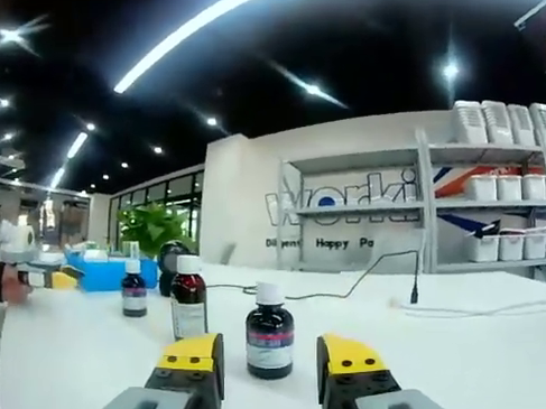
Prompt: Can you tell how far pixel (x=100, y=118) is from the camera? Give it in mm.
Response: 3073 millimetres

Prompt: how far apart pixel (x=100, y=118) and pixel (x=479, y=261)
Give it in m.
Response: 5.360 metres

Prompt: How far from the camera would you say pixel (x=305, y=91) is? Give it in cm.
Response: 289.4 centimetres

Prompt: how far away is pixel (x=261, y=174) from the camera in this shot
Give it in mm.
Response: 3394 millimetres

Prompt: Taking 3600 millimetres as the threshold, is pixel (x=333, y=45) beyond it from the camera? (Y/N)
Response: N

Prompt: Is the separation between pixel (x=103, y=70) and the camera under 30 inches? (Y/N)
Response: N

